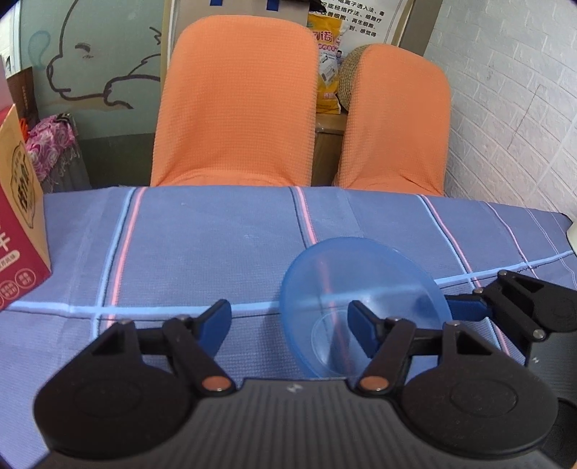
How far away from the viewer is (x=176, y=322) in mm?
91

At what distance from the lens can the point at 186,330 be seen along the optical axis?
0.085 meters

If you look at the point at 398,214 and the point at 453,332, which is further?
the point at 398,214

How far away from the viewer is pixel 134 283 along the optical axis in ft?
0.506

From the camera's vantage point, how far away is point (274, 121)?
1.848 feet

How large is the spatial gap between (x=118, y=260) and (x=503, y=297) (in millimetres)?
276

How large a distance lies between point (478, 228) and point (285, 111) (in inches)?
18.09

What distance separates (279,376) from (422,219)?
21.2 centimetres

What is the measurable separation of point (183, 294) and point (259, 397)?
121 millimetres

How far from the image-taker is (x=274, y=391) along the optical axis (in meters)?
0.057

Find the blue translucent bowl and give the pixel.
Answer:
(364,299)

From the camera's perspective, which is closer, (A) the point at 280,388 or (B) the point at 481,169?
(A) the point at 280,388

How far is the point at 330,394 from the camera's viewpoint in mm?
56

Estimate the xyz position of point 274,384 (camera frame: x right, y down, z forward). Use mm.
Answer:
(-6, 36, 60)

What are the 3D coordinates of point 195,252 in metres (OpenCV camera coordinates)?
(-0.072, 0.009, 0.182)

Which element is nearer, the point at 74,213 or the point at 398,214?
the point at 74,213

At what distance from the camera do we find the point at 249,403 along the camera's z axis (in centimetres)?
5.3

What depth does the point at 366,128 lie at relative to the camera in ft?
2.120
